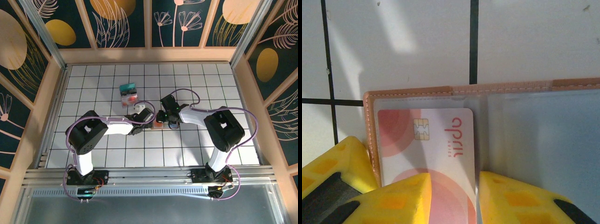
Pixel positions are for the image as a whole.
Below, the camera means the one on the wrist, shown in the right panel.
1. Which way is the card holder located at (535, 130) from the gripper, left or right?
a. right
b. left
a.
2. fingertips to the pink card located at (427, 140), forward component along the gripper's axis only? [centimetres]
1.2 centimetres
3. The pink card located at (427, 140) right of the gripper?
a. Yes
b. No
b.
